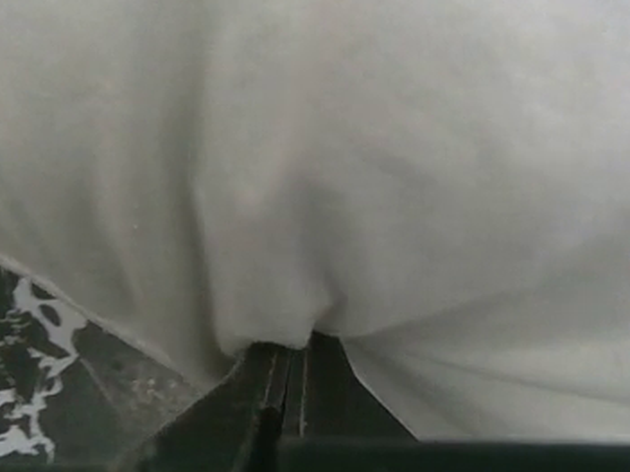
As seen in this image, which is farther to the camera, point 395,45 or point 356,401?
point 395,45

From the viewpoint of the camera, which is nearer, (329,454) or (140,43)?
(329,454)

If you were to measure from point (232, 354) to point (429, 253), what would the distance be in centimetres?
4.1

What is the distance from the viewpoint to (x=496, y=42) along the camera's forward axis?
143 millimetres

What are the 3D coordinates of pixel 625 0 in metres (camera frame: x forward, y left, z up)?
(0.143, -0.058, 0.044)

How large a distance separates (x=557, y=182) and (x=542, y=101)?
0.050 ft

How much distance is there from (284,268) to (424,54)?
4.7 centimetres

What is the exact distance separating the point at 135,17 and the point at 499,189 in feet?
0.25

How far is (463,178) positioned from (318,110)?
30 mm

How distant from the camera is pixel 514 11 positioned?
14.3 cm

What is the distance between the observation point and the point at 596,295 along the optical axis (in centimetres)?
15.2

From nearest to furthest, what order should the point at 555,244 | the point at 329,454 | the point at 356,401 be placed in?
the point at 329,454
the point at 356,401
the point at 555,244

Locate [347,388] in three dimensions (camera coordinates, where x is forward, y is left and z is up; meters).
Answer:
(0.103, -0.004, -0.020)

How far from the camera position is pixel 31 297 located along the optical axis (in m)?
0.28

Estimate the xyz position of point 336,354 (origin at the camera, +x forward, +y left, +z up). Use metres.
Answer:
(0.120, -0.003, -0.018)

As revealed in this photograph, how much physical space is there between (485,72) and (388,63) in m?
0.02

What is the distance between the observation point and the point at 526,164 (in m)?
0.14

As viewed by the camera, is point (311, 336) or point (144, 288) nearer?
point (311, 336)

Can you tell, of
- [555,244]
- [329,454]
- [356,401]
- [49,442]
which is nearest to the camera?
[329,454]

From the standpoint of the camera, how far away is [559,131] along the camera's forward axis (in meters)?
0.14

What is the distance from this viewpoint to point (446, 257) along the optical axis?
0.485 ft

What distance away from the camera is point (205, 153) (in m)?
0.15

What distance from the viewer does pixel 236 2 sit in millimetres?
145
